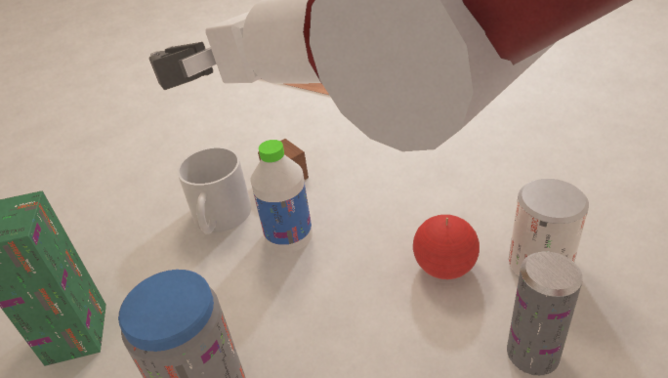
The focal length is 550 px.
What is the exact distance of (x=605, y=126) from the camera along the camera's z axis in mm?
880

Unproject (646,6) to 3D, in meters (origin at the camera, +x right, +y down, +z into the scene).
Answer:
(0.693, -0.405, 1.207)

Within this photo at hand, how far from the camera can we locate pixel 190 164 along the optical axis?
781 millimetres

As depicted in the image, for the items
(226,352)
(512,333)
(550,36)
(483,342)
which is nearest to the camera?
(550,36)

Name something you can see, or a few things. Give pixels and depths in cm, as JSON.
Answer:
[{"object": "can", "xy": [543, 312], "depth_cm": 49.7}, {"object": "box", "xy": [36, 276], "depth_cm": 54.8}, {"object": "jar", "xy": [182, 344], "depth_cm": 46.7}, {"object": "mug", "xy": [217, 195], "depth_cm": 73.5}]

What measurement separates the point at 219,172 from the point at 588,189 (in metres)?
0.531

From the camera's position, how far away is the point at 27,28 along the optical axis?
146.7 cm

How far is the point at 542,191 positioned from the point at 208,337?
389 mm

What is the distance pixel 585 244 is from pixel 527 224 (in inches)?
5.56

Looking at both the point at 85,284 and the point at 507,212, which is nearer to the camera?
the point at 85,284

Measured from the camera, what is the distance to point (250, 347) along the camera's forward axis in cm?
62.3

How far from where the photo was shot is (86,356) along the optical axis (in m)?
0.635

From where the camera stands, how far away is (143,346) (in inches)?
18.19

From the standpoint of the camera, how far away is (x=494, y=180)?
804mm

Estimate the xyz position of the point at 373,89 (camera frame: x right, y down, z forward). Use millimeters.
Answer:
(21, -52, 285)

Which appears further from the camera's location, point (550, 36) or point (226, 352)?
point (226, 352)

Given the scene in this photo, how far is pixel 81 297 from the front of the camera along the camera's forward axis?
2.016 ft

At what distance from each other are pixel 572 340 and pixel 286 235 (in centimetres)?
35.5
